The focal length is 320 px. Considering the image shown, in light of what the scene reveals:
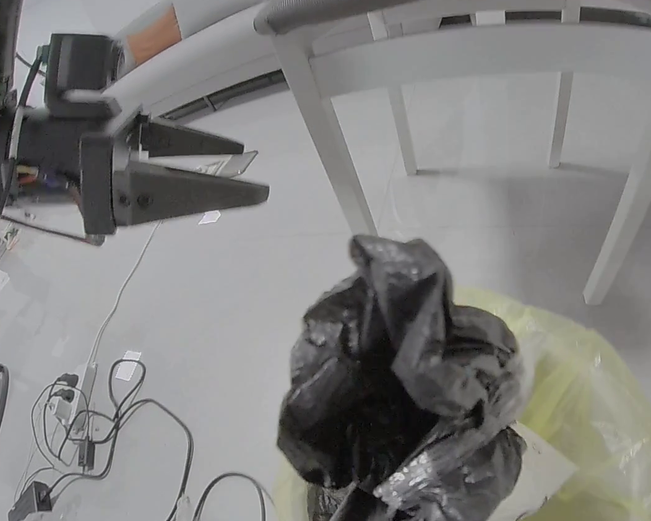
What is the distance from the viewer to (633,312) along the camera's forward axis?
1.118 ft

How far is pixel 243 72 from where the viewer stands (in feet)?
4.899

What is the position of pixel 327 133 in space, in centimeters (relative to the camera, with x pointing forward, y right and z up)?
(31.4, -0.1, 12.6)

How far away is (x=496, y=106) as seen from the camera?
2.743 ft

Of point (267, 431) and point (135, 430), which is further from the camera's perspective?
point (135, 430)

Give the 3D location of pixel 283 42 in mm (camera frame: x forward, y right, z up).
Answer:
(249, -42, 182)

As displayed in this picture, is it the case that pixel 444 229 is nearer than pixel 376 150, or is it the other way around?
pixel 444 229

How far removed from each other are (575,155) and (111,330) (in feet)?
4.182

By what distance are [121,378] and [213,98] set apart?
1.629 meters

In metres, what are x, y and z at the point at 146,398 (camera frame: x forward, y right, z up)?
(0.621, -0.391, -0.276)

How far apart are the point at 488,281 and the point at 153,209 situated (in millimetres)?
490

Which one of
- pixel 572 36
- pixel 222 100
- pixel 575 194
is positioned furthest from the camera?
pixel 222 100

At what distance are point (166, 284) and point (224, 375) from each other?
0.397 m

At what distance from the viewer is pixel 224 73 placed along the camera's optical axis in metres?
1.521

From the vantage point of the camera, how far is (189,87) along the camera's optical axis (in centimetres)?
163.8

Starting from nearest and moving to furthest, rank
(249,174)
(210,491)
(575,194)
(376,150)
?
1. (210,491)
2. (575,194)
3. (376,150)
4. (249,174)

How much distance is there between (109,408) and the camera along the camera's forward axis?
64.9 cm

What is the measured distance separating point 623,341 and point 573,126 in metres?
0.634

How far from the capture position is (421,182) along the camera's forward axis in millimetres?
714

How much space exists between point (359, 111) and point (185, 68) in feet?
3.568

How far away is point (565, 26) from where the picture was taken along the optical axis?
0.557 feet

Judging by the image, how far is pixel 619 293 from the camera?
36.9 centimetres

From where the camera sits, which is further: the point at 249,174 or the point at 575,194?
the point at 249,174
